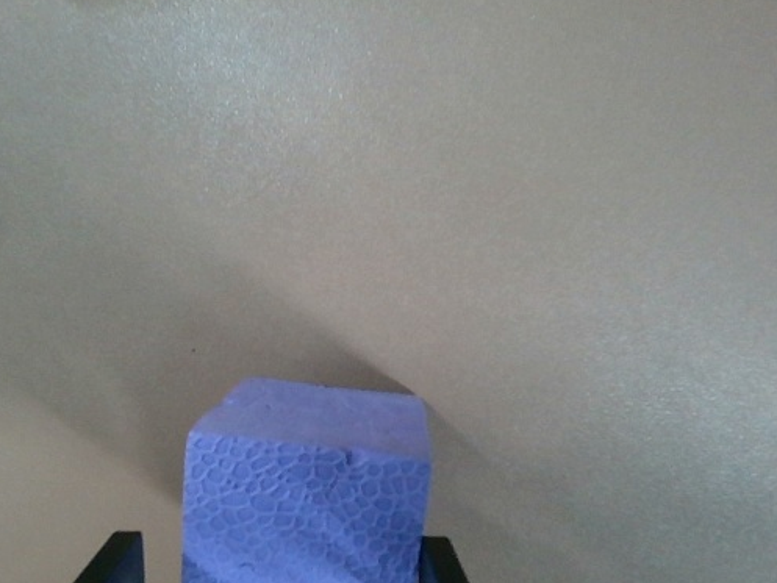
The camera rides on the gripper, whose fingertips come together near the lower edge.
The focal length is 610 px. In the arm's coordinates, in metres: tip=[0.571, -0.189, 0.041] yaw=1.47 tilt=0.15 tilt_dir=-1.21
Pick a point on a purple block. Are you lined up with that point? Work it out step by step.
Purple block: pixel (302, 525)
Where the gripper would land: (281, 578)
Offset right in the image ≈ 0.009 m
Offset up in the image ≈ 0.022 m
Image right, in the arm's axes = (cos(yaw), sin(yaw)) = (cos(1.47), sin(1.47)) = (0.101, 0.995)
Image up, in the arm's axes = (-sin(yaw), cos(yaw)) = (-0.995, 0.101)
Move = offset right × image right + offset up × image up = 0.009 × (0.101, 0.995) + 0.022 × (-0.995, 0.101) = (-0.021, 0.011) m
Target = tip + move = (0.571, -0.189) + (-0.021, 0.011) = (0.550, -0.178) m
Length of the move = √((-0.021)² + 0.011²) = 0.024 m
Lined up (within 0.02 m)? 0.024 ≥ 0.02, so no
